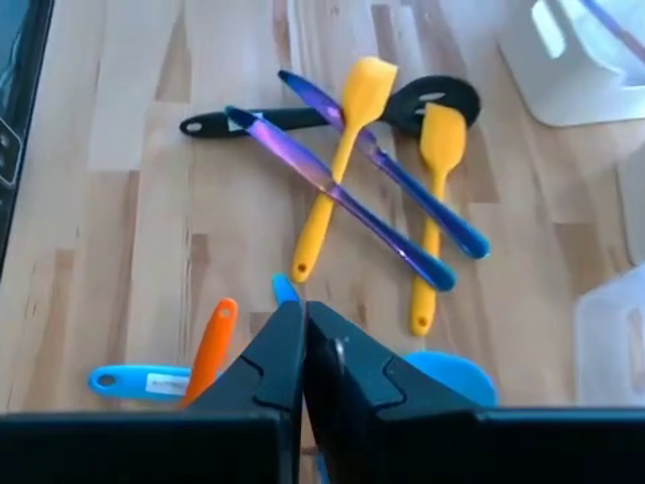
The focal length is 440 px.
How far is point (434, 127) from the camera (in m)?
0.382
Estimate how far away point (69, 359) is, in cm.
30.3
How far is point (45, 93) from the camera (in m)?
0.382
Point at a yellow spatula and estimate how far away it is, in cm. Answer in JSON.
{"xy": [370, 82], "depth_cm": 37.3}
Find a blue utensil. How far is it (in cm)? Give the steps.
Pixel: (272, 136)
Endpoints: (239, 109), (453, 286)
Span in the image = √((453 - 239)² + (286 - 109)²) = 278 px
True span ≈ 22.1 cm
Depth = focal length · true span / span in the image = 440 · 22.1 / 278 = 35.0 cm
